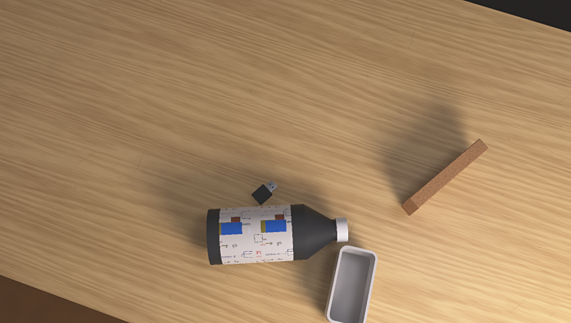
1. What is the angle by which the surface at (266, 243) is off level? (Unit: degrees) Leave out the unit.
28
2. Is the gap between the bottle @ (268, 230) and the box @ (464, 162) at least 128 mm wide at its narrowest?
No.
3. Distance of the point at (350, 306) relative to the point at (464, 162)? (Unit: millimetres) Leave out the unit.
226
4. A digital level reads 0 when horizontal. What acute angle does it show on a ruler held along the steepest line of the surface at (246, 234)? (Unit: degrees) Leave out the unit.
7
